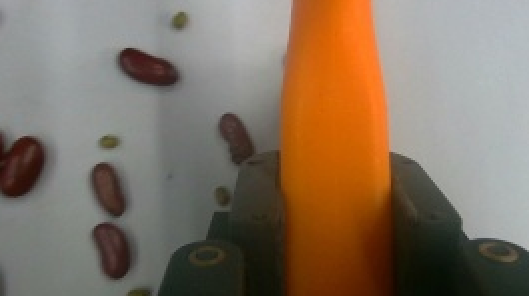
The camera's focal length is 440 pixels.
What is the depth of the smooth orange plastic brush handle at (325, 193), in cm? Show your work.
Physical size ≈ 1.8 cm
Opposite edges: (281, 194), (389, 193)
Size in the image = √((389 − 281)² + (194 − 193)²) = 108 px
Distance from the camera = focal length × physical size ÷ size in the image = 440 × 1.8 ÷ 108 = 7.3 cm
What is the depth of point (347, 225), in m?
0.070
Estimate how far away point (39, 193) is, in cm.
11.4
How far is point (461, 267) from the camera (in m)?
0.065
